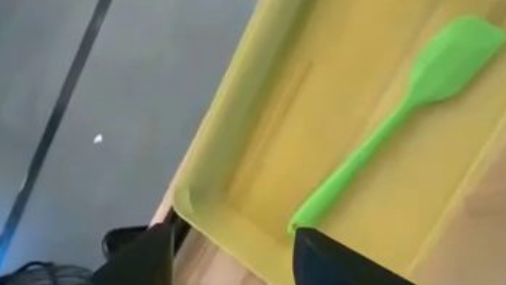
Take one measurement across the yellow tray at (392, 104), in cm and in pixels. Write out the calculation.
Physical size ≈ 18.9 cm
Opposite edges: (247, 26), (483, 153)
Size in pixels = √((483 − 247)² + (153 − 26)²) = 268 px
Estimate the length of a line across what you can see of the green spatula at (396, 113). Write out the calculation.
Physical size ≈ 19.9 cm
Opposite edges: (289, 221), (488, 22)
Size in pixels = √((488 − 289)² + (221 − 22)²) = 281 px
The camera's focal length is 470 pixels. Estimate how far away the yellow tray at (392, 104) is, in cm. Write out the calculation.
Depth = focal length × physical size ÷ size in pixels = 470 × 18.9 ÷ 268 = 33.1 cm
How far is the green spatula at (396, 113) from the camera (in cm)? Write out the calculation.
Depth = focal length × physical size ÷ size in pixels = 470 × 19.9 ÷ 281 = 33.3 cm
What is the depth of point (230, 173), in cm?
42.9
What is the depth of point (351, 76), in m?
0.374
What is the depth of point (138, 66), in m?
1.739
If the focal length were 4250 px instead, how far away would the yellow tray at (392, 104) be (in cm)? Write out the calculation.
Depth = focal length × physical size ÷ size in pixels = 4250 × 18.9 ÷ 268 = 299.7 cm
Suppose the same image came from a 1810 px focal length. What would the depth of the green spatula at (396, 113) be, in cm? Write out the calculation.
Depth = focal length × physical size ÷ size in pixels = 1810 × 19.9 ÷ 281 = 128.2 cm
